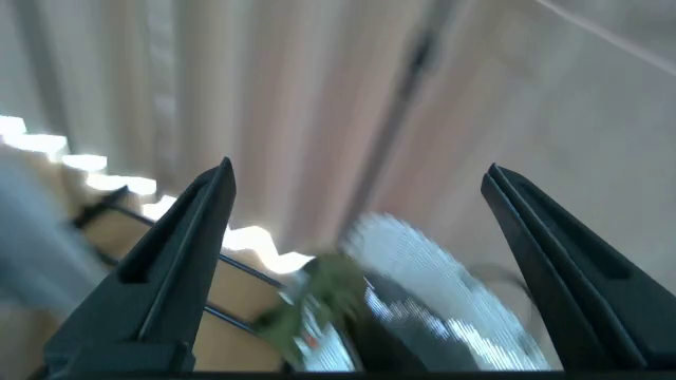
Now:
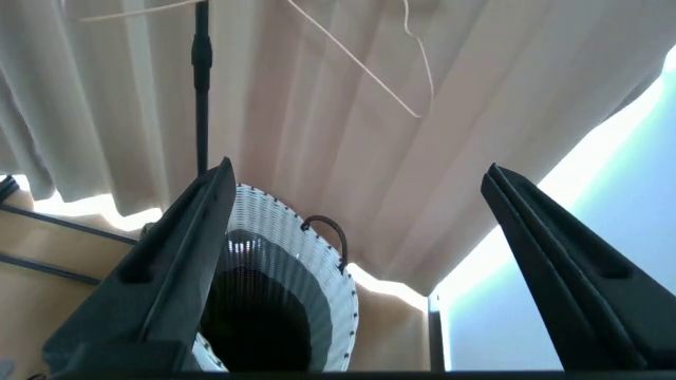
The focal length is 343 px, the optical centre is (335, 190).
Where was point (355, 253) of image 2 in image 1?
hidden
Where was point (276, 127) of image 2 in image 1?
[427, 160]
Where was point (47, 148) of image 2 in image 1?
[177, 154]
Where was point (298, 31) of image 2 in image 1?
[494, 53]
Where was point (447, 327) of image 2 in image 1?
out of view
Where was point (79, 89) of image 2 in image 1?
[230, 97]
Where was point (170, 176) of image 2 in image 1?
[288, 200]
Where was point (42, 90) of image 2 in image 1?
[196, 94]
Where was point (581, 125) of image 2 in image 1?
out of view
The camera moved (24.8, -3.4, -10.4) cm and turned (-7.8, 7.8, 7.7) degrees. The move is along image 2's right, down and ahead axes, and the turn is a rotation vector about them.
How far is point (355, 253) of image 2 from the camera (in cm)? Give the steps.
Same point in image 1: hidden, so can't triangulate
Depth ≈ 126.8 cm
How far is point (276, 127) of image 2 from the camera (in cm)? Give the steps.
Same point in image 1: (427, 160)
Lens distortion: small
Without the rotation = (427, 160) rotated by (7.8, -7.8, -7.7) degrees = (372, 105)
Parallax in x = 372 − 276 = 96 px
Pixels from centre = 372 − 335 = 37 px
Depth = (focal length × move right − pixels from centre × move ahead) ÷ parallax = (343 × 24.8 − 37 × (-10.4)) ÷ 96 = (8506.4 − (-384.8)) ÷ 96 = 8891.2 ÷ 96 = 92.6 cm
